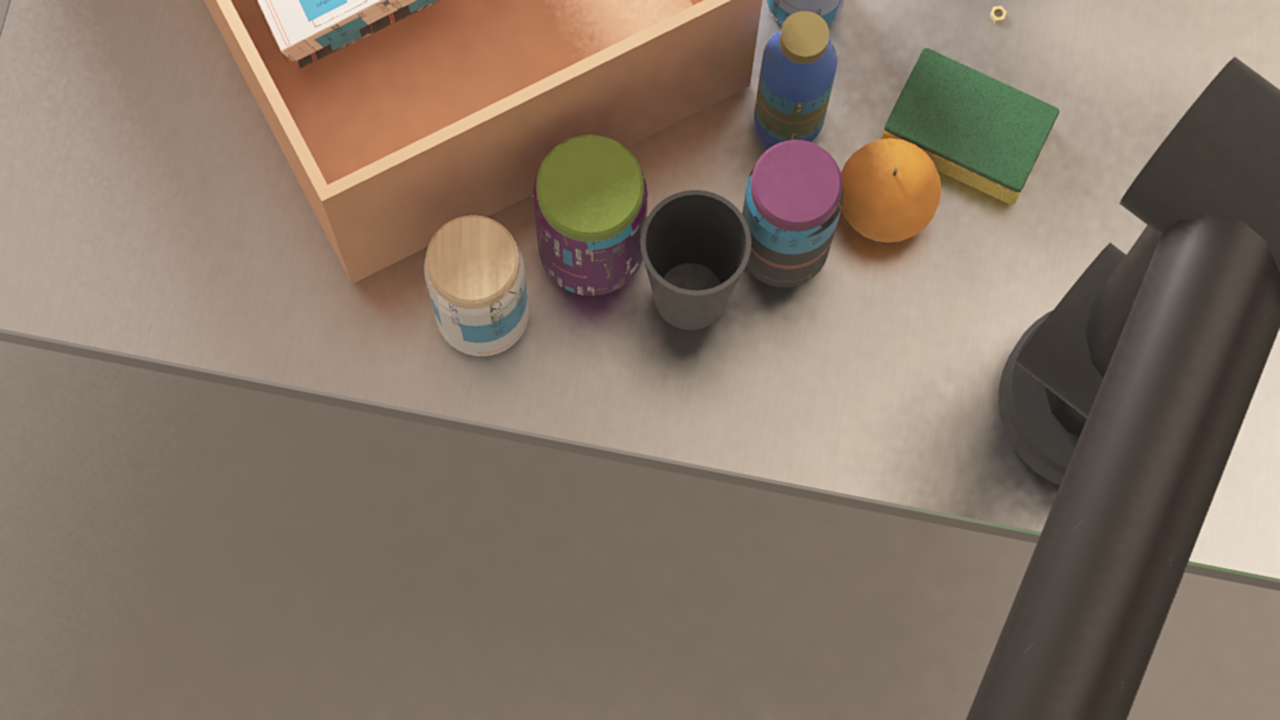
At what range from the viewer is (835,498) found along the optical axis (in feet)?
5.173

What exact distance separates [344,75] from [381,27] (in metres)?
0.045

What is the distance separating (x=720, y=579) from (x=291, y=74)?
90.3cm

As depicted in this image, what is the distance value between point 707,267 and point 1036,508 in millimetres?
266

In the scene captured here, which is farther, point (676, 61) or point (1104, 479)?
point (676, 61)

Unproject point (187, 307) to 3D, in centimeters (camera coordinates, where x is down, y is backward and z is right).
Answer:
(-3.5, -159.5, -29.8)

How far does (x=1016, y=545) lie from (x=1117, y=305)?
1.054 metres

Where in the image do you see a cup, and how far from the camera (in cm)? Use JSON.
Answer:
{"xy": [694, 256], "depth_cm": 159.0}

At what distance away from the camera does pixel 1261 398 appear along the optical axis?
1.585 metres

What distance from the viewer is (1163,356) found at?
3.853 ft

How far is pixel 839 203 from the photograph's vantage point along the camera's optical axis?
150.0 cm

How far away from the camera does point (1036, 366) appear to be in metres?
1.454

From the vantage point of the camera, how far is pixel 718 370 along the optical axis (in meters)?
1.587

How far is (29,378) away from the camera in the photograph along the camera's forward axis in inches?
95.35

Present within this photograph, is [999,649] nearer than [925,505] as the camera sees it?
Yes

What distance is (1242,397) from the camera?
118.0 centimetres

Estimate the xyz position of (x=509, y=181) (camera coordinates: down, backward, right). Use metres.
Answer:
(-0.116, -1.571, -0.085)

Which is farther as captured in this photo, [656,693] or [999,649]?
[656,693]
